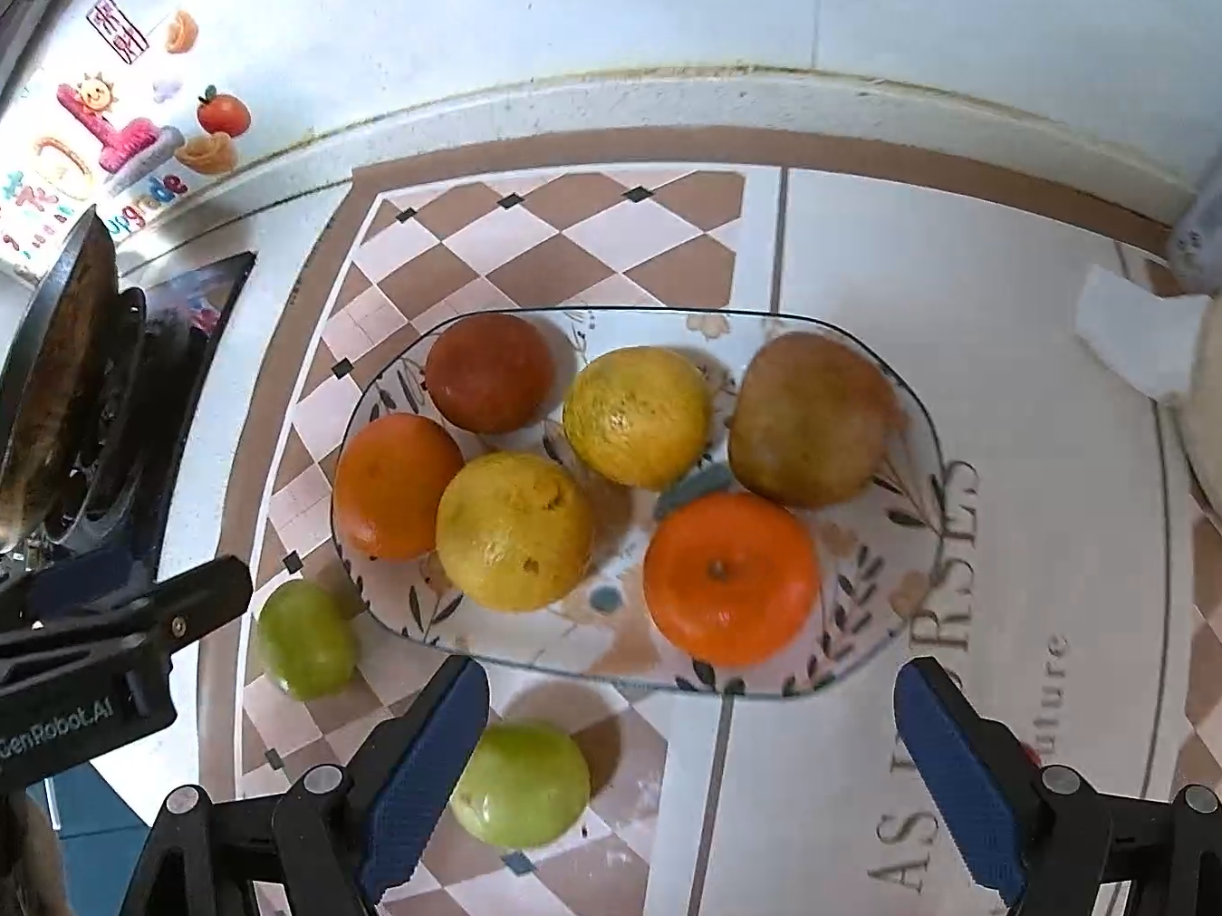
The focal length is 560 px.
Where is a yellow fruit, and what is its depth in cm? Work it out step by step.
Position in the image: (514, 521)
Endpoints: (514, 453), (514, 611)
Span in pixels = 611 - 453 = 158 px
True span ≈ 5.7 cm
Depth = focal length × true span / span in pixels = 560 × 5.7 / 158 = 20.2 cm
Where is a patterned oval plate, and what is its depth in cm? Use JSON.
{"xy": [876, 542], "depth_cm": 22.2}
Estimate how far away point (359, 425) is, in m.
0.25
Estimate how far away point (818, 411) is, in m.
0.18
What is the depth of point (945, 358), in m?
0.25
